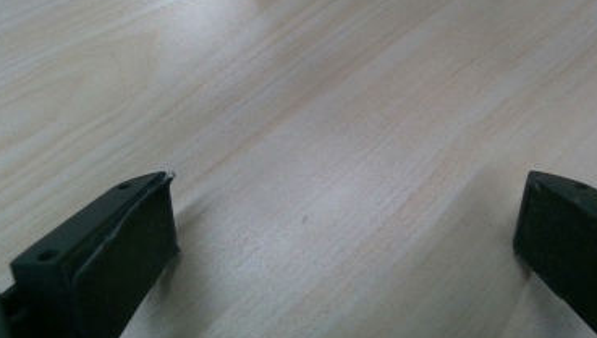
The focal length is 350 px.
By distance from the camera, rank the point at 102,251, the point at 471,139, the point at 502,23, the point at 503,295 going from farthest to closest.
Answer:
the point at 502,23 > the point at 471,139 > the point at 503,295 > the point at 102,251

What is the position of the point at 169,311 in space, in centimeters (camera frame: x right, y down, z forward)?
(-3.4, 3.7, 9.3)

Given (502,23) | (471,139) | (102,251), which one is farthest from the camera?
(502,23)

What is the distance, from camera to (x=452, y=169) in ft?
0.354

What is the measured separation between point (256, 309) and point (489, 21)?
0.442ft

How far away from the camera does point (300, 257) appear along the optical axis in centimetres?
9.8

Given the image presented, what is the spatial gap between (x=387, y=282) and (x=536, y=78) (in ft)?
0.303

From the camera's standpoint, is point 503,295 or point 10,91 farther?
point 10,91

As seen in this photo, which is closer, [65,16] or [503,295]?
[503,295]

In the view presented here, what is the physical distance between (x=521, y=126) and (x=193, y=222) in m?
0.109

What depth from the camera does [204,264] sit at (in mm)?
98

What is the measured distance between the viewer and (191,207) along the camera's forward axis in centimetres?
10.5

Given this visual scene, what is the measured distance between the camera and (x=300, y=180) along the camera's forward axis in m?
0.108

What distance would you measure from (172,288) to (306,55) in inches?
3.50

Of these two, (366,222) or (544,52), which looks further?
(544,52)

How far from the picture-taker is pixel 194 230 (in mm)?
102

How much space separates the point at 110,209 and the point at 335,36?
10.1 centimetres

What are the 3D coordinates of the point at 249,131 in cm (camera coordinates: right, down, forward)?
(-1.6, -1.2, 11.5)

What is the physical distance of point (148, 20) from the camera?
0.454 ft

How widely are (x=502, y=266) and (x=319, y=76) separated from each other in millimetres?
82

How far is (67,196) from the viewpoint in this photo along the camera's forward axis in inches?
4.22

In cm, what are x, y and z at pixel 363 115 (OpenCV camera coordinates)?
(2.2, -1.8, 11.7)

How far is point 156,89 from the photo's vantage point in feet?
0.405
